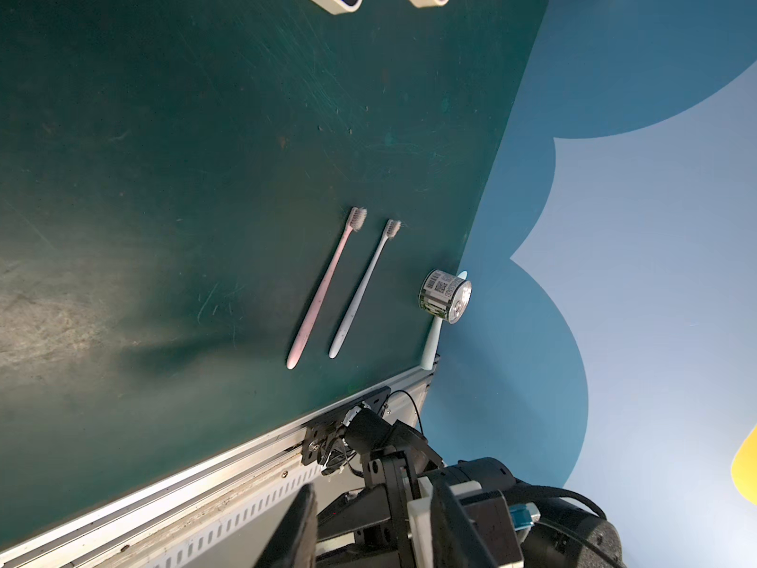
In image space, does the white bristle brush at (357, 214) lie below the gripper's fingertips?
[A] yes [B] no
B
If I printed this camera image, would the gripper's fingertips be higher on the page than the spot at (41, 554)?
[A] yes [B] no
A
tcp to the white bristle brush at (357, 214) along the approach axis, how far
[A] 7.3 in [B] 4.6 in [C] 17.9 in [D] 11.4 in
D
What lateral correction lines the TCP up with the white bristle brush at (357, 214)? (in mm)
18 mm to the left
